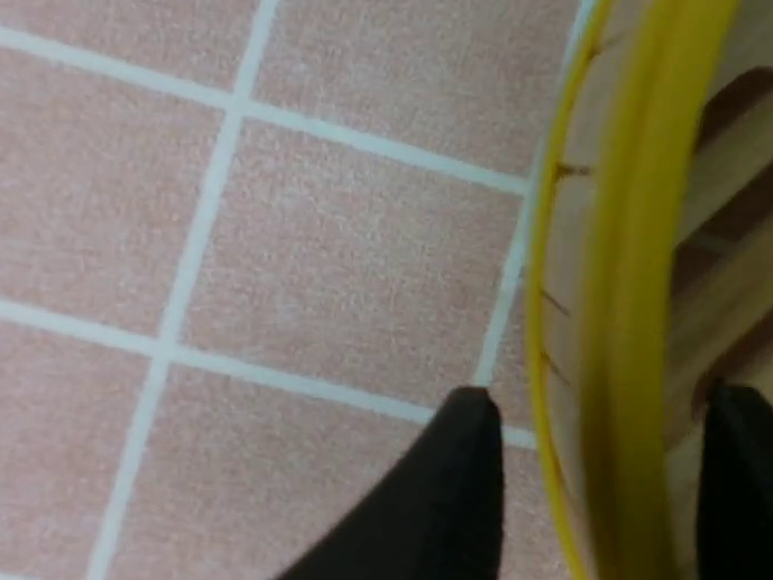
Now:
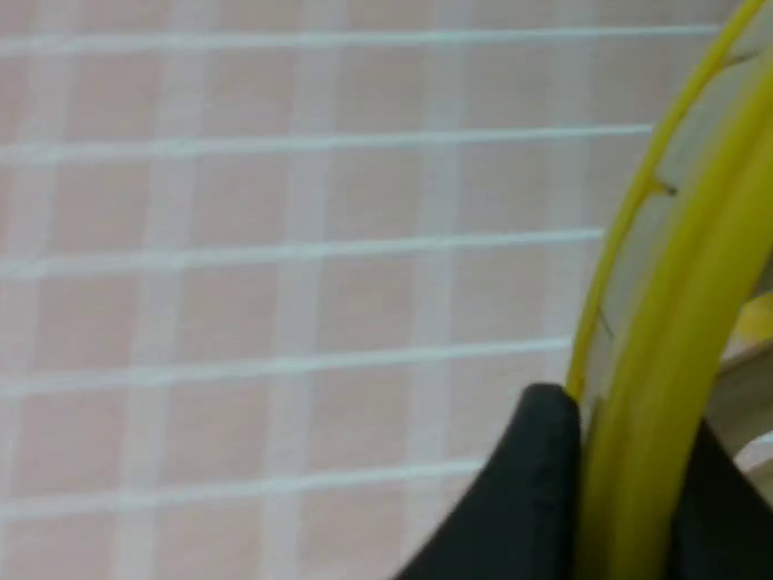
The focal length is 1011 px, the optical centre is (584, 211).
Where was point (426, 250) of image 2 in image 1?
out of view
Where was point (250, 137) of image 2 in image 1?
out of view
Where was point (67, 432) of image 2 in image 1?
out of view
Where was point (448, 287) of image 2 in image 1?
out of view
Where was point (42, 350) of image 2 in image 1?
out of view
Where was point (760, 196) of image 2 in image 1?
moved
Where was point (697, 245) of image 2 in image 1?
moved
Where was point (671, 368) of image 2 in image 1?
moved
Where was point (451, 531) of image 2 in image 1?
on the gripper
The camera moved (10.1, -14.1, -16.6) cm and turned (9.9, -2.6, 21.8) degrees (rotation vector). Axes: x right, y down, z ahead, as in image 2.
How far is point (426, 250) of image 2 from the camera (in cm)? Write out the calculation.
Match in image 1: out of view, so can't triangulate
Estimated depth ≈ 35.6 cm
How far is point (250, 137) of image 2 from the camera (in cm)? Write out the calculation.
Match in image 1: out of view, so can't triangulate
Estimated depth ≈ 35.9 cm
